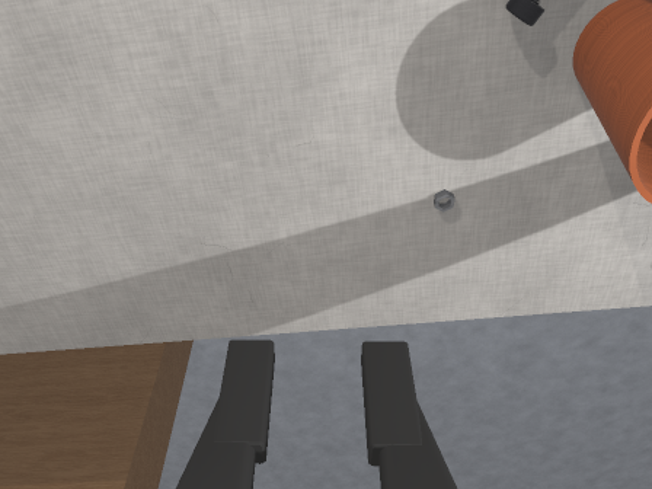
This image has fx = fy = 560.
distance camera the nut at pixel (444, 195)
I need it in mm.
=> Its depth is about 393 millimeters.
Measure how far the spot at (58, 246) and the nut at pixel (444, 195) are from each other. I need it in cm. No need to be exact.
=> 29 centimeters
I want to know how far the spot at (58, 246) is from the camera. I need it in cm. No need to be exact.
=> 43 centimeters from the camera.
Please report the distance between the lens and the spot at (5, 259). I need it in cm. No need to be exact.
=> Around 43 centimeters.
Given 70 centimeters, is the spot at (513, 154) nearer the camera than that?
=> Yes.
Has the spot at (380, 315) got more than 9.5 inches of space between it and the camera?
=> Yes.
